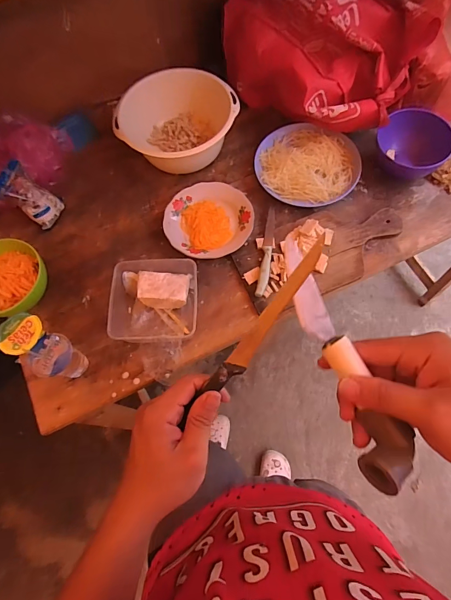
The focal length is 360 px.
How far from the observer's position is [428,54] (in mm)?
756

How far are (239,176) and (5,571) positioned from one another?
1544mm

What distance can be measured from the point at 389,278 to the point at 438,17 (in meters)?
0.963

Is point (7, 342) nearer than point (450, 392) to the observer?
No

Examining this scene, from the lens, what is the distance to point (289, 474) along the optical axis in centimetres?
118.7

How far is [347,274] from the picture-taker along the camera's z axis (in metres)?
0.671

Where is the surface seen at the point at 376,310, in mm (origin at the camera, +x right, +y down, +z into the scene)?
(615, 44, 1419)

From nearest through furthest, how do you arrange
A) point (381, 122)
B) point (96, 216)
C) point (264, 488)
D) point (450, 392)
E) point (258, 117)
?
1. point (450, 392)
2. point (264, 488)
3. point (381, 122)
4. point (96, 216)
5. point (258, 117)

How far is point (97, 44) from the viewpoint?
0.791 m

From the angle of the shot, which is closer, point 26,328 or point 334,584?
point 334,584

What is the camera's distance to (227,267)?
0.719 meters

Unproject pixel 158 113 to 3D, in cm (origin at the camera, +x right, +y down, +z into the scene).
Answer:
(-15.1, -42.6, 85.4)

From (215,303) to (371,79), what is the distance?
553 millimetres

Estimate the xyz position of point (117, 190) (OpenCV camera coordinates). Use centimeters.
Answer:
(-23.4, -23.6, 80.5)

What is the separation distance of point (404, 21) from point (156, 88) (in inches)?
20.24

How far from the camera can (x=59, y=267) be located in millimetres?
737

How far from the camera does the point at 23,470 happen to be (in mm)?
1326

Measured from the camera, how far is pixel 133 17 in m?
0.792

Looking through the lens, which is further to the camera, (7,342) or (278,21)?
(278,21)

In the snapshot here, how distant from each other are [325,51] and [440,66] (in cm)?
23.7

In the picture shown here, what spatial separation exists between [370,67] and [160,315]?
2.119ft

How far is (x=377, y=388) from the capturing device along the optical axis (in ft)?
0.783

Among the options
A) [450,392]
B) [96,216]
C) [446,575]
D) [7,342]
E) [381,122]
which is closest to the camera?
[450,392]
